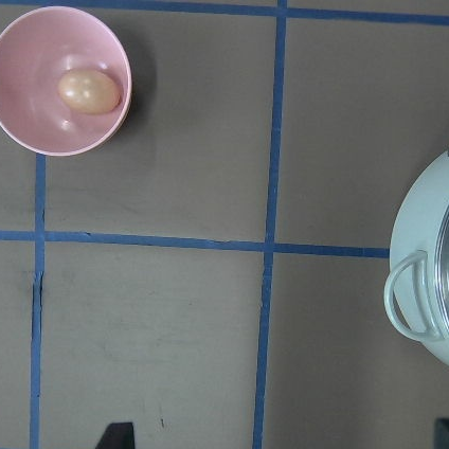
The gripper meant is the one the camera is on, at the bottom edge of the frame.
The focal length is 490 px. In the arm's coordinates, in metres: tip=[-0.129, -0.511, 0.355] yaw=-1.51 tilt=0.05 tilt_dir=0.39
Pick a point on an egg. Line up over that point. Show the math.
Egg: at (90, 91)
Where the gripper would land: (260, 292)
Gap right in the picture ≈ -0.159 m
Gap up in the picture ≈ 0.198 m
Picture right, in the arm's axes = (cos(yaw), sin(yaw)) = (cos(-1.51), sin(-1.51)) = (0.061, -0.998)
Picture up, in the arm's axes = (-sin(yaw), cos(yaw)) = (0.998, 0.061)
Move = gap right × picture right + gap up × picture up = -0.159 × (0.061, -0.998) + 0.198 × (0.998, 0.061) = (0.188, 0.171) m
Target = tip + move = (-0.129, -0.511) + (0.188, 0.171) = (0.059, -0.340) m
Length of the move = √(0.188² + 0.171²) = 0.254 m
Already lined up (within 0.02 m)? 0.254 ≥ 0.02, so no
